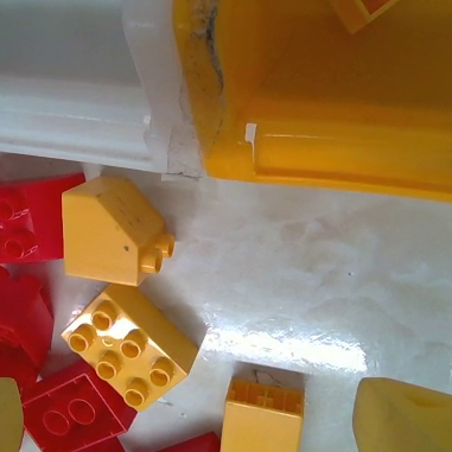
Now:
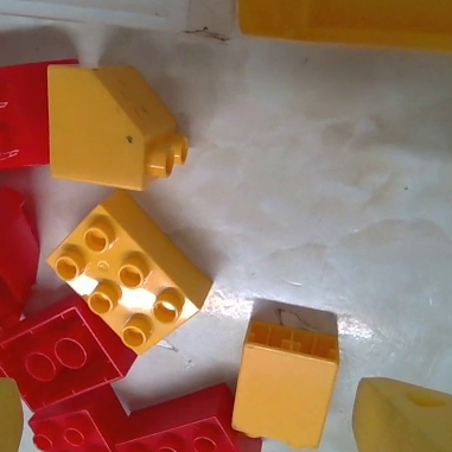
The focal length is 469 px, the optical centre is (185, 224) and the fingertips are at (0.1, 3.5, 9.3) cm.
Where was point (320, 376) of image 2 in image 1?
[290, 427]
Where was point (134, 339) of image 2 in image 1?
[135, 399]
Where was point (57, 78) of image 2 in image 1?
[69, 201]
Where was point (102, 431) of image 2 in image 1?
out of view
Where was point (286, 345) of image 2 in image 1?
[261, 402]
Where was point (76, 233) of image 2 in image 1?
[85, 314]
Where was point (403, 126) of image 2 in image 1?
[343, 226]
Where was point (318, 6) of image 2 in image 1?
[261, 165]
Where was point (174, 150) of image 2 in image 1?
[162, 249]
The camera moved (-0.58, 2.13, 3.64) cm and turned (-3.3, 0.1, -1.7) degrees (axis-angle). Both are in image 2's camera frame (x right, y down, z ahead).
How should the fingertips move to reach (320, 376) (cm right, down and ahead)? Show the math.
Same point in image 1: (290, 427)
Lens distortion: small
Corrected for the turn = (290, 427) rotated by (3.3, -0.1, 1.7) degrees = (281, 399)
Shift in x = 281 - 320 = -39 px
Pixels from centre = 281 - 185 = 96 px
Depth = (focal length * move right - pixels from centre * move ahead) / shift = (469 * (-0.58) - 96 * 3.64) / (-39) = (-272.02 - 349.44) / (-39) = -621.46 / (-39) = 15.9 cm
Right of the camera = (x - centre x) * depth / focal length = (320 - 185) * 15.9 / 469 = 4.6 cm
Down from the camera = (y - centre y) * depth / focal length = (376 - 224) * 15.9 / 469 = 5.2 cm
From the fingertips = (right, down, depth) - fingertips = (4.6, 5.2, 15.9) - (0.1, 3.5, 9.3) = (4.5, 1.7, 6.6) cm
Would closing now pinch that exact spot? no
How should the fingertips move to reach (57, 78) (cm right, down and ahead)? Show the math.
Same point in image 1: (69, 201)
Lens distortion: small
Corrected for the turn = (69, 201) rotated by (3.3, -0.1, 1.7) degrees = (69, 170)
Shift in y = 170 - 78 = 92 px
Pixels from centre = 170 - 224 = -54 px
Depth = (focal length * move down - pixels from centre * move ahead) / shift = (469 * 2.13 - (-54) * 3.64) / 92 = (998.97 - (-196.56)) / 92 = 1195.53 / 92 = 13.0 cm
Right of the camera = (x - centre x) * depth / focal length = (57 - 185) * 13.0 / 469 = -3.5 cm
Down from the camera = (y - centre y) * depth / focal length = (78 - 224) * 13.0 / 469 = -4.0 cm
From the fingertips = (right, down, depth) - fingertips = (-3.5, -4.0, 13.0) - (0.1, 3.5, 9.3) = (-3.6, -7.5, 3.7) cm
Would closing now pinch that exact spot? no
